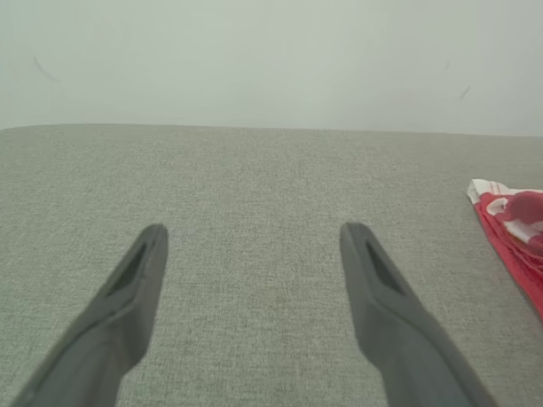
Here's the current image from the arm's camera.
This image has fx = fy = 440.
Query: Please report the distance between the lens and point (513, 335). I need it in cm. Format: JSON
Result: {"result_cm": 22.4}
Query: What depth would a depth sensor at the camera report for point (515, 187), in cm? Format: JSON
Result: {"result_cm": 35.1}
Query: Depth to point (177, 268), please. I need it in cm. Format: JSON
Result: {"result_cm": 25.7}
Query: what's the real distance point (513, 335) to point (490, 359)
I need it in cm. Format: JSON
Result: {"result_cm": 2.3}
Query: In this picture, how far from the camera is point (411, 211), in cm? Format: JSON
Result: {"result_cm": 31.3}
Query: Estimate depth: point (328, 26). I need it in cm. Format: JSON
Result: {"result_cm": 58.6}
